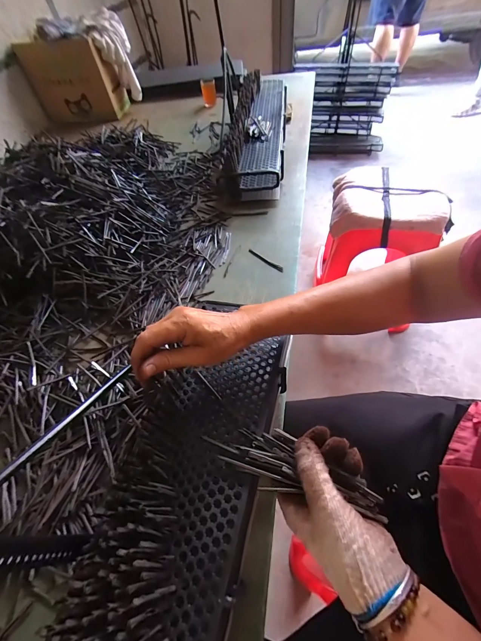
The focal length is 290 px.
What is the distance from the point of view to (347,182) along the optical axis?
957 mm

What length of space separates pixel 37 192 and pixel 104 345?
36.3 cm

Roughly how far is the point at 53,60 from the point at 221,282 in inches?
45.65

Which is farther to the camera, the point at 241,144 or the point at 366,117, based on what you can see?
the point at 366,117

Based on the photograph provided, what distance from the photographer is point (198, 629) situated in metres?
0.230

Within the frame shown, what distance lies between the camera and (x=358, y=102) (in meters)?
2.014

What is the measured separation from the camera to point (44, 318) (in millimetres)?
540

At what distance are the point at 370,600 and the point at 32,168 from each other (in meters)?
0.836

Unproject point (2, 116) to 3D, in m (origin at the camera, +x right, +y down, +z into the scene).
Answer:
(-0.852, -0.730, 1.022)

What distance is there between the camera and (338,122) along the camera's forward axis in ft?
7.183

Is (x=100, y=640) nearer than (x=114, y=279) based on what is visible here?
Yes

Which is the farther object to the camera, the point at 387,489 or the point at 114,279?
the point at 114,279

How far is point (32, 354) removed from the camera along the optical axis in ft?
1.645

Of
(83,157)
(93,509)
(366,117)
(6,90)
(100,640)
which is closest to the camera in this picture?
(100,640)

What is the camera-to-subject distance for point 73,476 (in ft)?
1.235

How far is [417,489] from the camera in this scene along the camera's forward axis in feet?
1.153

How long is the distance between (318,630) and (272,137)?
3.259 ft

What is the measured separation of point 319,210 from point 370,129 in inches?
37.20

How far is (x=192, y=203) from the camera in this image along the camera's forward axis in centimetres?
74.9

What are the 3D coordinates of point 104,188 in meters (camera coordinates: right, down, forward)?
(-0.303, -0.293, 0.632)

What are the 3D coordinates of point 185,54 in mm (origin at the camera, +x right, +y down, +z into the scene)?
(-329, -1585, 1696)

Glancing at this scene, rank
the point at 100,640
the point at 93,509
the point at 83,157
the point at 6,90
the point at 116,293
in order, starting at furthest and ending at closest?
the point at 6,90
the point at 83,157
the point at 116,293
the point at 93,509
the point at 100,640

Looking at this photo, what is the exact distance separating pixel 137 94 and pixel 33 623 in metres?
1.532
